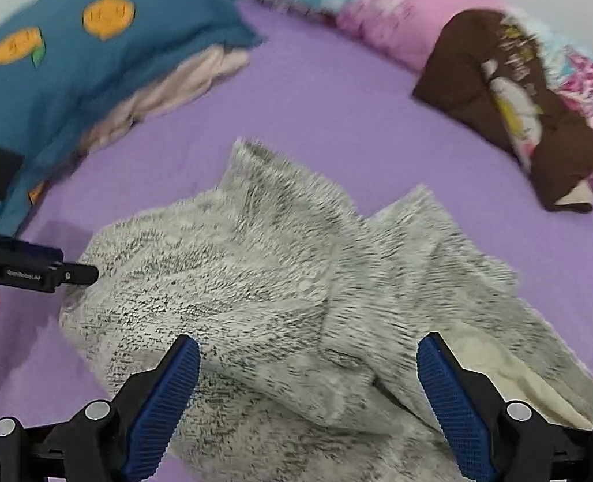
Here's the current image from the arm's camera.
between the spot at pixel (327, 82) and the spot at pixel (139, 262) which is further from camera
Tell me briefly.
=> Farther: the spot at pixel (327, 82)
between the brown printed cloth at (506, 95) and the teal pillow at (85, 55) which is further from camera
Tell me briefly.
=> Farther: the brown printed cloth
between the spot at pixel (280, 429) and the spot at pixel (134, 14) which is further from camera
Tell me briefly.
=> Farther: the spot at pixel (134, 14)
